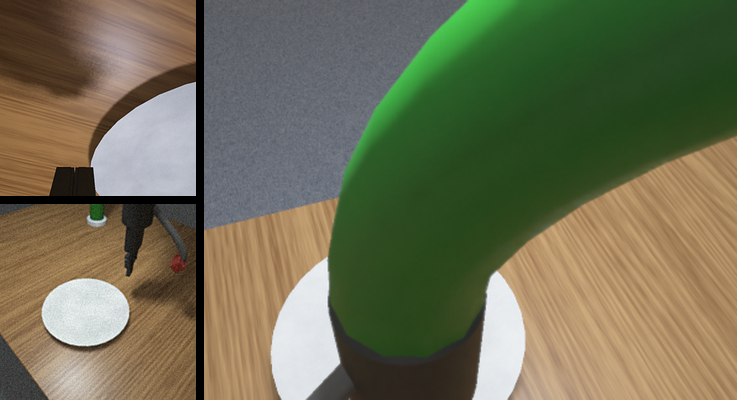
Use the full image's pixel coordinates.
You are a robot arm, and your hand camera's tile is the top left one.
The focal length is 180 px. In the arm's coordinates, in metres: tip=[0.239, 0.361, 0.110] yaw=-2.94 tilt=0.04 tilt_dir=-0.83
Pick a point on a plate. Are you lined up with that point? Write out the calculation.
Plate: at (179, 153)
Going straight down, the gripper lands at: (81, 111)
Error right in the image: about 0.109 m
Error up in the image: about -0.053 m
Image right, in the arm's axes = (cos(yaw), sin(yaw)) = (cos(-2.94), sin(-2.94)) = (-0.980, -0.200)
Image up, in the arm's axes = (-sin(yaw), cos(yaw)) = (0.200, -0.980)
Move = error right * image right + error up * image up = 0.109 * (-0.980, -0.200) + (-0.053) * (0.200, -0.980) = (-0.117, 0.030) m
Target = tip + move = (0.239, 0.361) + (-0.117, 0.030) = (0.122, 0.391) m
Distance to move = sqrt((-0.117)^2 + 0.030^2) = 0.121 m
Lined up (within 0.02 m)? 0.121 >= 0.02, so no
